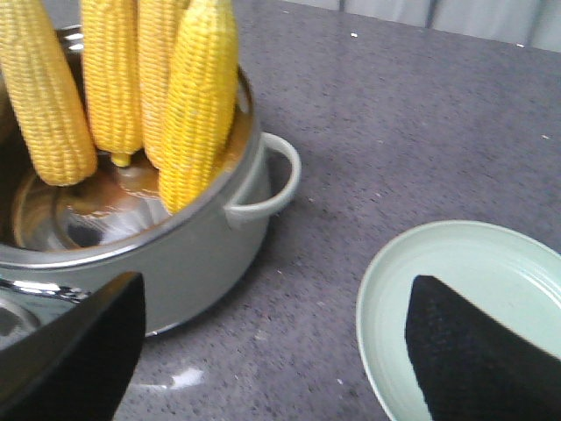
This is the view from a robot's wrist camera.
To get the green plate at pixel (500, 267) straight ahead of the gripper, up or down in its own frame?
Down.
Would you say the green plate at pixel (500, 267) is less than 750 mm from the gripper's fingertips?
Yes.
